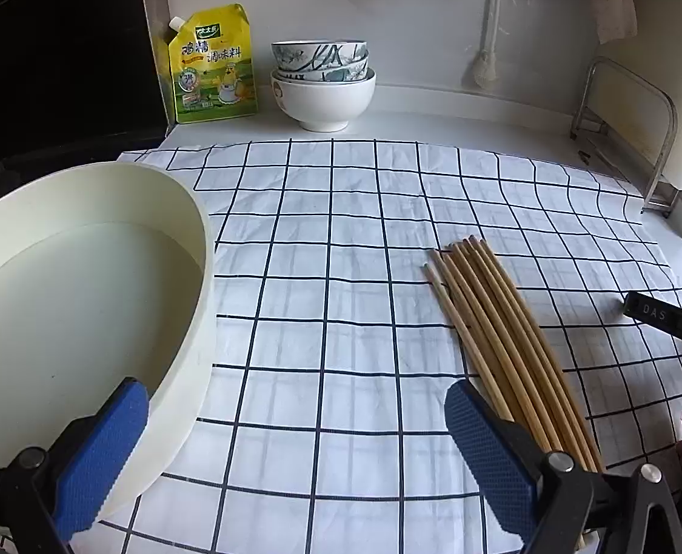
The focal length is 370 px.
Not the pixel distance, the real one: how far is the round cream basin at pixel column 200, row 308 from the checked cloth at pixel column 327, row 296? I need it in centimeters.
approx. 13 centimeters
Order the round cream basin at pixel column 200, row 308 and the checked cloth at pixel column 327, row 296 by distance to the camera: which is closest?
the round cream basin
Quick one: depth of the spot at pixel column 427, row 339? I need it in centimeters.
approx. 25 centimeters
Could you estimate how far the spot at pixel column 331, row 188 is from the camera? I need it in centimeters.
approx. 37 centimeters
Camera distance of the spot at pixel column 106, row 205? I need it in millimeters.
approx. 274 millimeters
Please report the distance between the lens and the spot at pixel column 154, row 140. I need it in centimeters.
approx. 47 centimeters
